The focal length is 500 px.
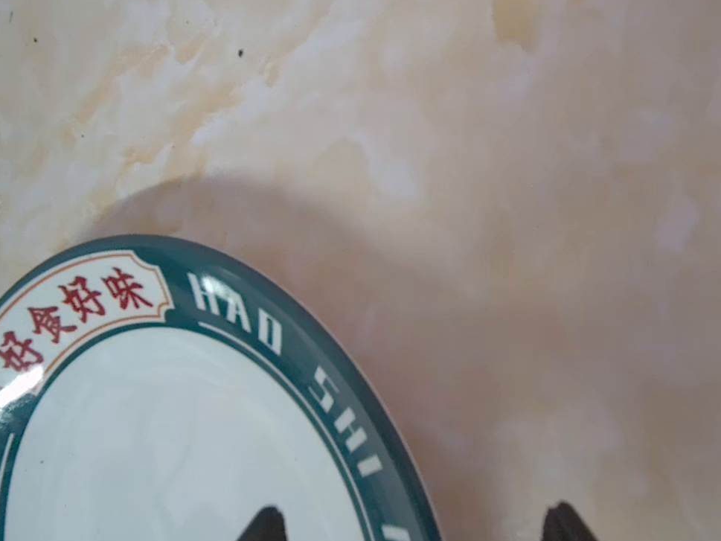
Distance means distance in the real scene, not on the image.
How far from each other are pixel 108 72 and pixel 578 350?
186 mm

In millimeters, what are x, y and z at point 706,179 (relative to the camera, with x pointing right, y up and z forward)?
(79, 19, 106)

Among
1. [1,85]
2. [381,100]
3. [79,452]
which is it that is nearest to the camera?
[381,100]

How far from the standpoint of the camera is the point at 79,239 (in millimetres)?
199

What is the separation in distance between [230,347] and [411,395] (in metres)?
0.056

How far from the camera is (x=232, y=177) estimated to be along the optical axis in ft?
0.549

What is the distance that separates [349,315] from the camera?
0.483 feet

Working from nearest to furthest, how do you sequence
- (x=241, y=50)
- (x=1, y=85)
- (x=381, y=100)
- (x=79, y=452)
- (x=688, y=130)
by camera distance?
(x=688, y=130) → (x=381, y=100) → (x=241, y=50) → (x=79, y=452) → (x=1, y=85)

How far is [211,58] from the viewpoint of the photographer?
0.563ft

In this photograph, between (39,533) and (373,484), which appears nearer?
(373,484)

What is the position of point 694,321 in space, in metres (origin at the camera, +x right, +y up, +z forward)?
(0.076, -0.011, 0.107)

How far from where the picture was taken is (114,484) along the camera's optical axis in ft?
0.622

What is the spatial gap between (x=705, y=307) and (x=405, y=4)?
10.8 cm

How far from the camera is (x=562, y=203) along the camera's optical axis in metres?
0.120

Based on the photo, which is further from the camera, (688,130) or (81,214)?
(81,214)

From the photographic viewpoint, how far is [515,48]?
0.414ft

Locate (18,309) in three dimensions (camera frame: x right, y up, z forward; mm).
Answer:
(-113, -12, 179)

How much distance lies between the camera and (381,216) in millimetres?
143

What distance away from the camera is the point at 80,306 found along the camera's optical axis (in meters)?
0.175

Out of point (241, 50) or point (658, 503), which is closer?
point (658, 503)

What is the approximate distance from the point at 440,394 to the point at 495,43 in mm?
89

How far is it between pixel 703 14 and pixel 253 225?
134 mm

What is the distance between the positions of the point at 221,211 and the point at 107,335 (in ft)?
0.179
